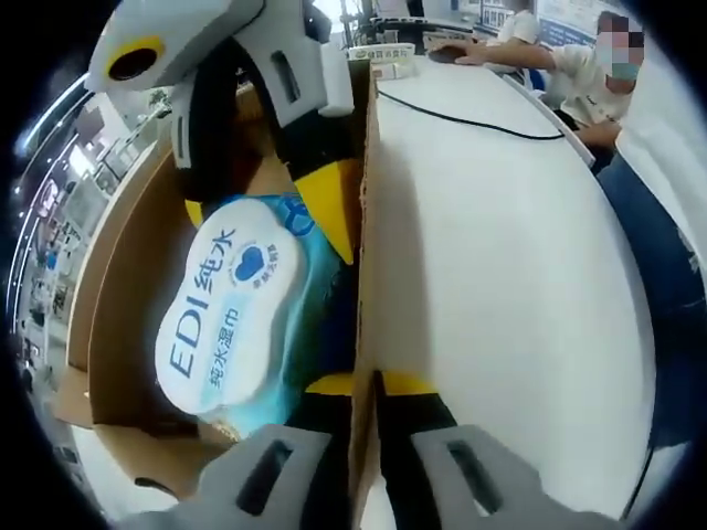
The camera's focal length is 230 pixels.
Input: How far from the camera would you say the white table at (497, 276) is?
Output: 13.7 cm
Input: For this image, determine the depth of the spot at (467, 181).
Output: 17.5 cm
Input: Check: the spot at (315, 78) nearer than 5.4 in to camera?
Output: yes
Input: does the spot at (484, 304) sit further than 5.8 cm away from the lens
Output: yes
